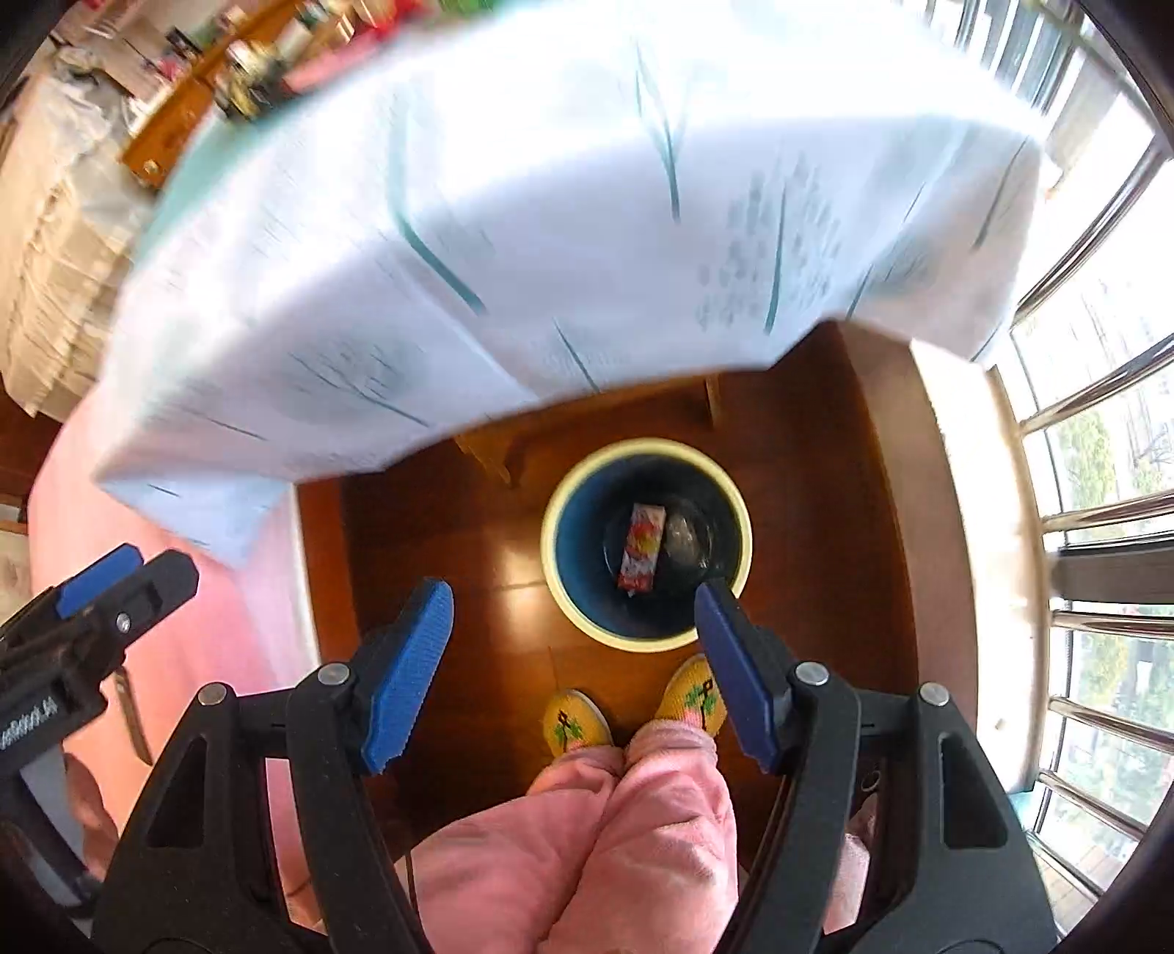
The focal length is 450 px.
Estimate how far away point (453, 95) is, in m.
0.134
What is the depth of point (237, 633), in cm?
40.1
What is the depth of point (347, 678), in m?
0.071
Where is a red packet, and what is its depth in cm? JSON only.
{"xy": [637, 568], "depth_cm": 66.7}
